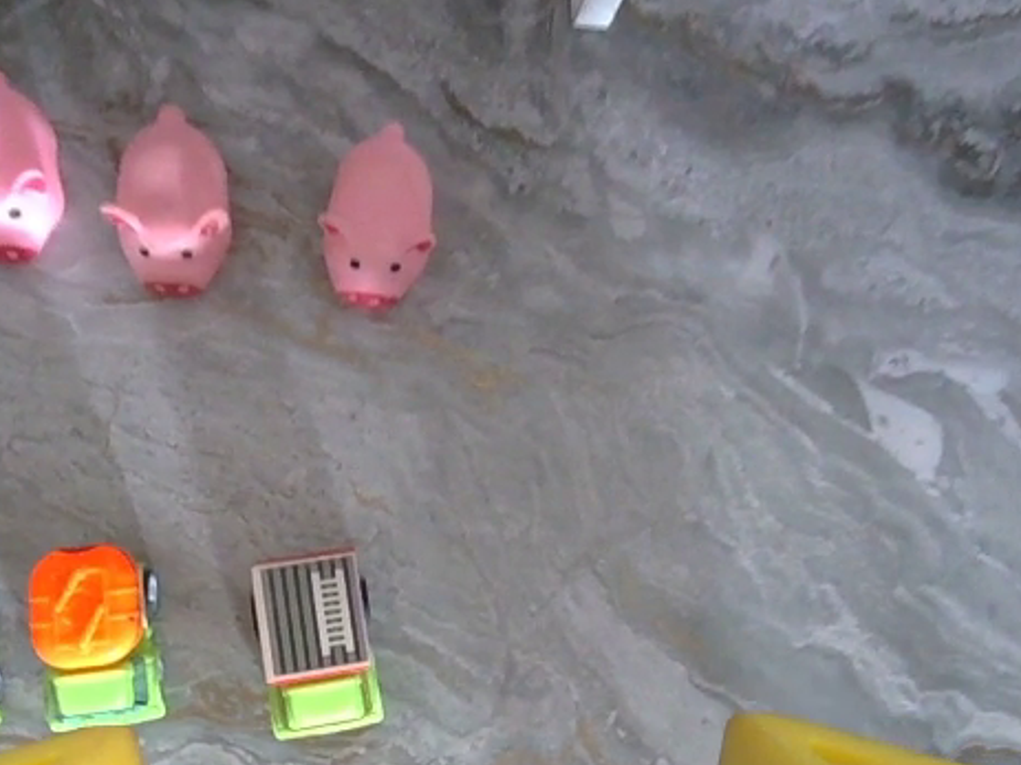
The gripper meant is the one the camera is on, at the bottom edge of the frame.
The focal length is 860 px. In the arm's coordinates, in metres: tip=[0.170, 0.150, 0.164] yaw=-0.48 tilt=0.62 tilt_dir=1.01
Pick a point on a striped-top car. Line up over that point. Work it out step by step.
Striped-top car: pixel (312, 607)
Spot straight below the gripper: (399, 656)
Offset right in the picture ≈ -0.022 m
Offset up in the picture ≈ 0.014 m
Picture right, in the arm's axes = (cos(yaw), sin(yaw)) = (cos(-0.48), sin(-0.48)) = (0.887, -0.462)
Picture up, in the arm's axes = (-sin(yaw), cos(yaw)) = (0.462, 0.887)
Move = offset right * picture right + offset up * picture up = -0.022 * (0.887, -0.462) + 0.014 * (0.462, 0.887) = (-0.013, 0.023) m
Goal = tip + move = (0.170, 0.150) + (-0.013, 0.023) = (0.157, 0.173) m
Length of the move = sqrt((-0.013)^2 + 0.023^2) = 0.026 m
Lined up already (within 0.02 m)? 0.026 >= 0.02, so no
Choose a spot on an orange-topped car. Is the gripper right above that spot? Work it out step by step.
Orange-topped car: pixel (95, 596)
Spot straight below the gripper: (399, 656)
Offset right in the picture ≈ -0.074 m
Offset up in the picture ≈ 0.018 m
Picture right, in the arm's axes = (cos(yaw), sin(yaw)) = (cos(-0.48), sin(-0.48)) = (0.887, -0.462)
Picture up, in the arm's axes = (-sin(yaw), cos(yaw)) = (0.462, 0.887)
Move = offset right * picture right + offset up * picture up = -0.074 * (0.887, -0.462) + 0.018 * (0.462, 0.887) = (-0.057, 0.050) m
Goal = tip + move = (0.170, 0.150) + (-0.057, 0.050) = (0.113, 0.200) m
Length of the move = sqrt((-0.057)^2 + 0.050^2) = 0.076 m
Lined up (within 0.02 m)? 0.076 >= 0.02, so no
